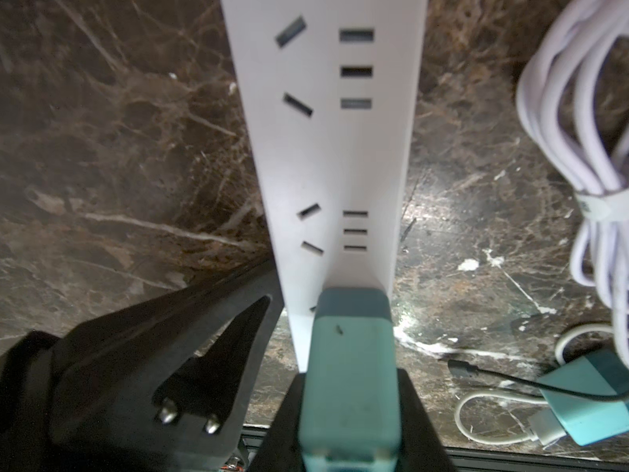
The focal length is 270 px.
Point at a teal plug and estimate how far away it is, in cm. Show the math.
Location: (349, 347)
Endpoints: (304, 379), (397, 379)
Span in the image = 397 - 304 = 93 px
Real span: about 2.6 cm
Depth = focal length * real span / span in the image = 270 * 2.6 / 93 = 7.5 cm
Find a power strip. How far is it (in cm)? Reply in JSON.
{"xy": [325, 141], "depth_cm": 6.9}
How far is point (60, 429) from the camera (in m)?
0.07
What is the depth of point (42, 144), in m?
0.11
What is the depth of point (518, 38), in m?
0.08
